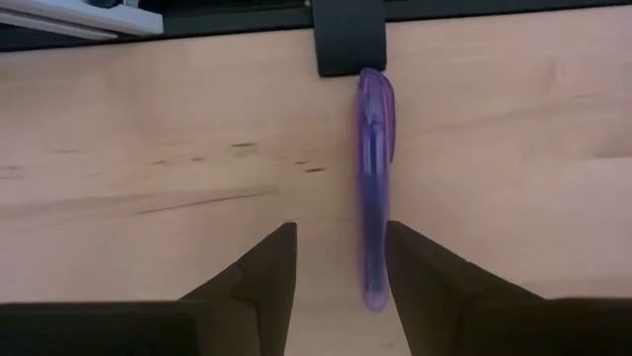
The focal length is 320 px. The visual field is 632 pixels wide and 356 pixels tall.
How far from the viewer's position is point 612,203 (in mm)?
125

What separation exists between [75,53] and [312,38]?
9.2 cm

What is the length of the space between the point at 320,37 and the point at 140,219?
9.7 cm

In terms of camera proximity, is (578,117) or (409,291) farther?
(578,117)

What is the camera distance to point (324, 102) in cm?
12.3

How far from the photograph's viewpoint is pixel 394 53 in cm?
12.2

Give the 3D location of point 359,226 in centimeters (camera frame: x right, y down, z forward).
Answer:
(1.8, 1.8, 12.5)

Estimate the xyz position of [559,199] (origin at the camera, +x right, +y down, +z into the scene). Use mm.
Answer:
(97, 7, 125)

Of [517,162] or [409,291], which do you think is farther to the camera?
[517,162]

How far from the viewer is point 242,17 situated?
0.119 m

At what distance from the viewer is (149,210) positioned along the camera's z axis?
0.409 feet

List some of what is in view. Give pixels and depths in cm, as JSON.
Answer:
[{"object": "purple marker", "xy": [374, 178], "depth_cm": 11.7}]

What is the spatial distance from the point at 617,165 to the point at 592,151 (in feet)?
0.037

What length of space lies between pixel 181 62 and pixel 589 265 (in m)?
0.179

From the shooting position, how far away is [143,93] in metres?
0.123

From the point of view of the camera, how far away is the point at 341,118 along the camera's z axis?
0.405ft

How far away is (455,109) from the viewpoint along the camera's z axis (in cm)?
12.3
